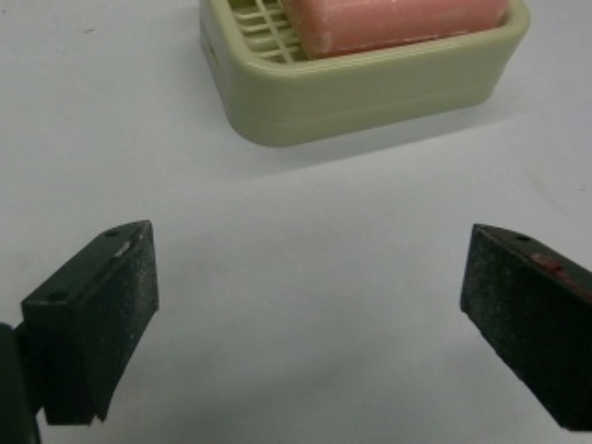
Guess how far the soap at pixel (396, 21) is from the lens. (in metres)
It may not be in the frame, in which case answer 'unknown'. 0.143
